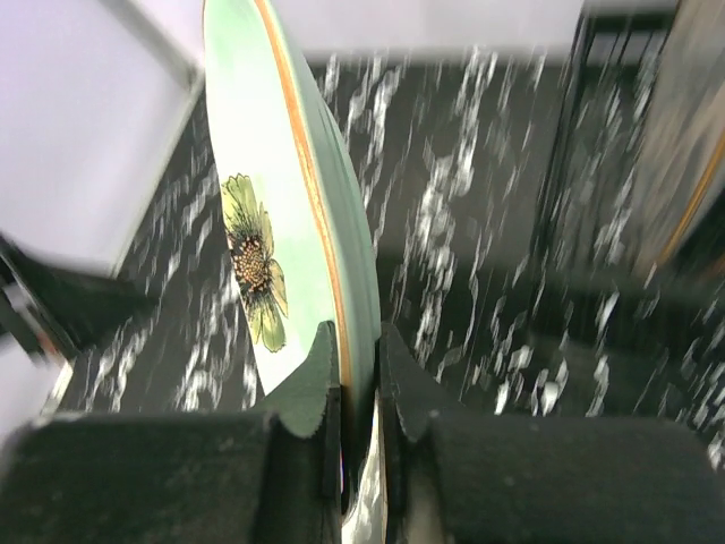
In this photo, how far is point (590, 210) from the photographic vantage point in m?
0.53

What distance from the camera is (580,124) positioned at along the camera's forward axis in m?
0.57

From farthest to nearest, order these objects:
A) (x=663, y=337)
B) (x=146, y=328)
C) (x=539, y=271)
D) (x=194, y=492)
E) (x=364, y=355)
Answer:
1. (x=146, y=328)
2. (x=539, y=271)
3. (x=663, y=337)
4. (x=364, y=355)
5. (x=194, y=492)

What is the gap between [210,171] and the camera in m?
0.75

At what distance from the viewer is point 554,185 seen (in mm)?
549

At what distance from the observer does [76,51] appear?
2.298 feet

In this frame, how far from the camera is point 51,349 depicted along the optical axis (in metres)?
0.32

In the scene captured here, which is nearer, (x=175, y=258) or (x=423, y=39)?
(x=423, y=39)

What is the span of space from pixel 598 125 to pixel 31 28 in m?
0.81

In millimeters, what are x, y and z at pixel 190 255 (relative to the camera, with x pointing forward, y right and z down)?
(701, -279, -34)

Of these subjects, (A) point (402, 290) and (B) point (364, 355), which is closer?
(B) point (364, 355)

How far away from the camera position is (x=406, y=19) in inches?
23.71

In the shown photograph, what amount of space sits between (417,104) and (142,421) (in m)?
0.69

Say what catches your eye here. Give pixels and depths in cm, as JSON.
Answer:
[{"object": "plate", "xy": [289, 204], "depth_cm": 18.0}]

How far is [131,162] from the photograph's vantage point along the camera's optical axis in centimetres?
82.4

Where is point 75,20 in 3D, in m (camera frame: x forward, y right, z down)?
(0.690, -0.459, -0.402)

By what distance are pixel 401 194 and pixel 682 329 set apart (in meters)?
0.36

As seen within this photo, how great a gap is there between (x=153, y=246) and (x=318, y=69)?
1.341 feet
